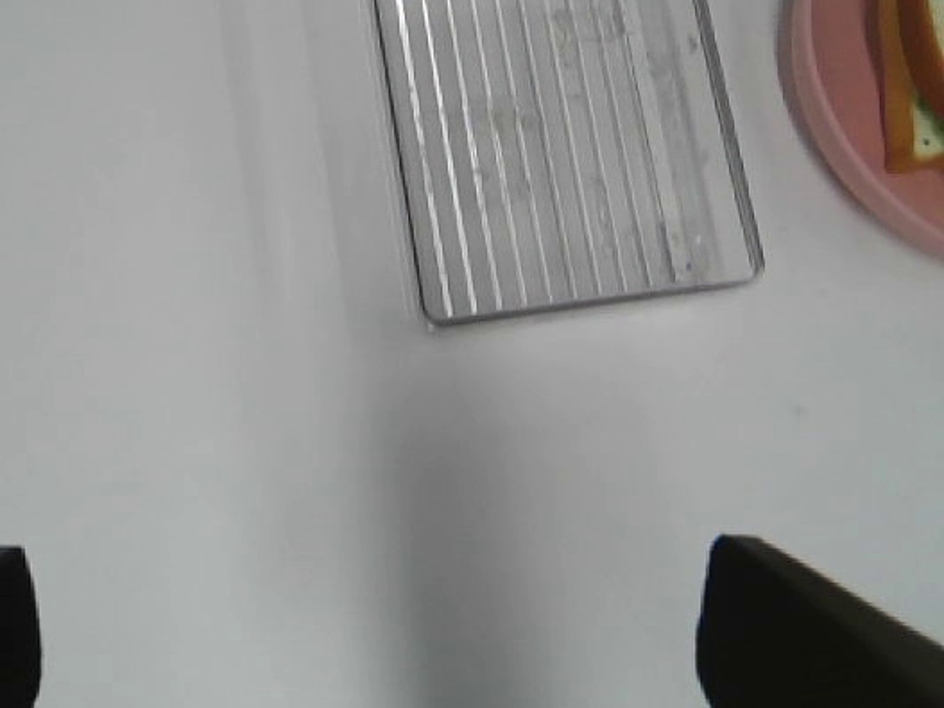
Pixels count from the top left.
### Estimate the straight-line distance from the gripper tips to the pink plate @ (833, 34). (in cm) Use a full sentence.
The straight-line distance between the gripper tips and the pink plate is 40.1 cm.

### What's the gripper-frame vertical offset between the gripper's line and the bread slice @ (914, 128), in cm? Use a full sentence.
In the end effector frame, the vertical misalignment between the approach axis and the bread slice @ (914, 128) is 3.4 cm up.

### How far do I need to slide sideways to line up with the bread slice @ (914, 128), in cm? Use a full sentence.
Measured left/right from the fingertips, the bread slice @ (914, 128) sits 23.6 cm right.

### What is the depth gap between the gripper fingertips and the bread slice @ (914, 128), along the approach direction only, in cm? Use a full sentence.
Along the gripper's pointing direction, the bread slice @ (914, 128) lies ahead of the fingertips by 28.6 cm.

